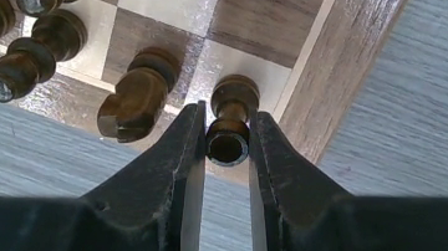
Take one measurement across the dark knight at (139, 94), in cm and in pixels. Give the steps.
Physical span ≈ 1.5 cm
Endpoints: (119, 83), (162, 107)
Span in pixels = √((162 − 119)² + (107 − 83)²) = 49 px
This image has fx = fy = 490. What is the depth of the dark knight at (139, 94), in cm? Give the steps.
Distance from the camera = focal length × physical span ÷ span in pixels = 490 × 1.5 ÷ 49 = 15.0 cm
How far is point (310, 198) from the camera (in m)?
0.08
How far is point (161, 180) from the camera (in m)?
0.09
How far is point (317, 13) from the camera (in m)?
0.15
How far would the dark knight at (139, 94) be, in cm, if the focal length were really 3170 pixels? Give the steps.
Distance from the camera = focal length × physical span ÷ span in pixels = 3170 × 1.5 ÷ 49 = 97.0 cm
